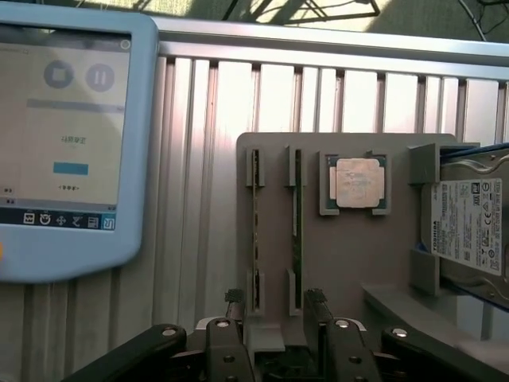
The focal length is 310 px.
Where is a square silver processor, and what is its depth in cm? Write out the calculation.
Location: (355, 181)
Edges: (330, 183), (383, 183)
Size in pixels = 383 - 330 = 53 px
Physical size ~ 4.8 cm
Depth = focal length * physical size / size in pixels = 310 * 4.8 / 53 = 28.1 cm
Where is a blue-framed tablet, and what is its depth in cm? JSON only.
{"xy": [67, 135], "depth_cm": 25.2}
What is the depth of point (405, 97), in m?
0.29
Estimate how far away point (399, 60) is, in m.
0.30
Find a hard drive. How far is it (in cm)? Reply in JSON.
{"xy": [469, 227], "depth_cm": 22.1}
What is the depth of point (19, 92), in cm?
25.3
